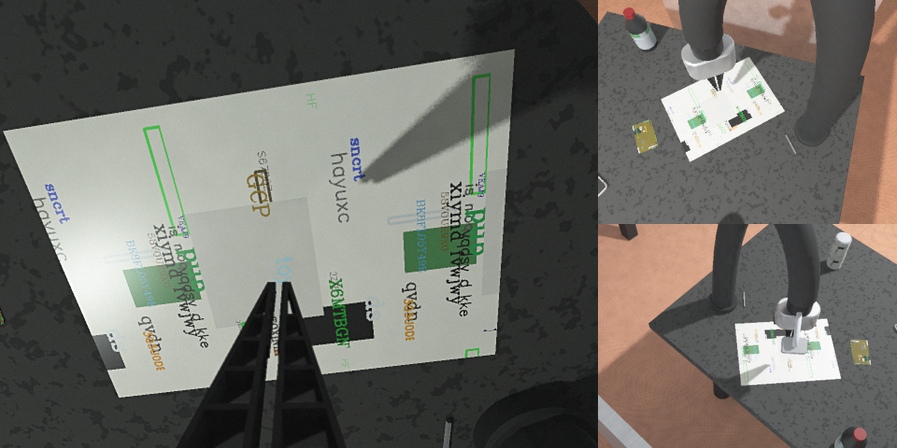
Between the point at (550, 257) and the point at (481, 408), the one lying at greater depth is the point at (481, 408).
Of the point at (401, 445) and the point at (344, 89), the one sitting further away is the point at (401, 445).
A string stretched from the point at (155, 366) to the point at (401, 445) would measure 21.6 centimetres.
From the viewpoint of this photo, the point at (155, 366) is 26.3 centimetres away.
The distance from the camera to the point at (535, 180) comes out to 21.2 centimetres.
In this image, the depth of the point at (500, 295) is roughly 24.0 centimetres.
